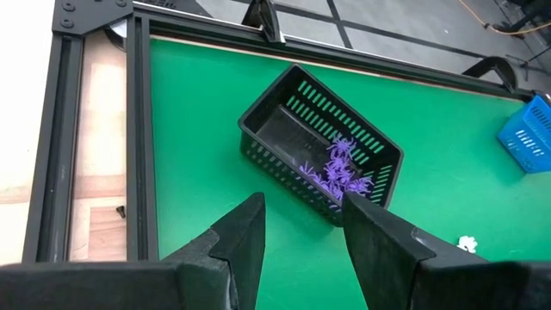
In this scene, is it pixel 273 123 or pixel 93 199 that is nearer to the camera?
pixel 93 199

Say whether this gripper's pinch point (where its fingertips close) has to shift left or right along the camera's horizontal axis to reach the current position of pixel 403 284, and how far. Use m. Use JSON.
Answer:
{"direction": "right", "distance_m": 0.019}

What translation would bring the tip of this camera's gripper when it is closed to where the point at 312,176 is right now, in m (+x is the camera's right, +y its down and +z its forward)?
(0.026, -0.001, 0.182)

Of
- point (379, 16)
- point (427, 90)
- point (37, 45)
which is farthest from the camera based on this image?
point (379, 16)

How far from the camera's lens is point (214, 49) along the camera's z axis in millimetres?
314

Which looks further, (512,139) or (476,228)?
(512,139)

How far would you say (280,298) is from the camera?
0.746ft

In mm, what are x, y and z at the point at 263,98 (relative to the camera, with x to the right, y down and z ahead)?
(-13, -53, 247)

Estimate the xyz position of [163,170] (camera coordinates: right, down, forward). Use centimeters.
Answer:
(-9.5, 1.0, 23.0)

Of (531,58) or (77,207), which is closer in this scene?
(77,207)

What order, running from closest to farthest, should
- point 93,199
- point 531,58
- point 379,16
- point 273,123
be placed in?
point 93,199 < point 273,123 < point 379,16 < point 531,58

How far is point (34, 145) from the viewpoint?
18.9cm

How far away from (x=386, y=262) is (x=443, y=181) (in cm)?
39.4

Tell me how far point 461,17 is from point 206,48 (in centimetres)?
432.8

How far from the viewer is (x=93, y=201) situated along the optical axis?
0.20 meters

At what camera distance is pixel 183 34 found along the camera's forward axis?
0.955ft

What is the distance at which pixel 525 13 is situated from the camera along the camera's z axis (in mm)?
4294

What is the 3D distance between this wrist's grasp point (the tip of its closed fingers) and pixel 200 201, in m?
0.14

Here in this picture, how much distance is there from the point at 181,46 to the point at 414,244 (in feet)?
0.98

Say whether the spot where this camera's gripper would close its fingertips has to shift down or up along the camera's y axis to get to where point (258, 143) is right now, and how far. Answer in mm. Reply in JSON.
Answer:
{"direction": "up", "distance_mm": 31}

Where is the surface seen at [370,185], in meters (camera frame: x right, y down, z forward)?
(0.098, 0.029, 0.294)

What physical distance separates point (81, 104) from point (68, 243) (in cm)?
10.9

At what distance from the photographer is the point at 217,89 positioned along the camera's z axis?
0.29 m

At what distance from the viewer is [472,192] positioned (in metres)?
0.42

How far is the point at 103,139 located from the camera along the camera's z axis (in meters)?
0.22

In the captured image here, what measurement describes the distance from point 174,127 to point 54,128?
86 millimetres

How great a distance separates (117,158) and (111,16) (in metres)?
0.13
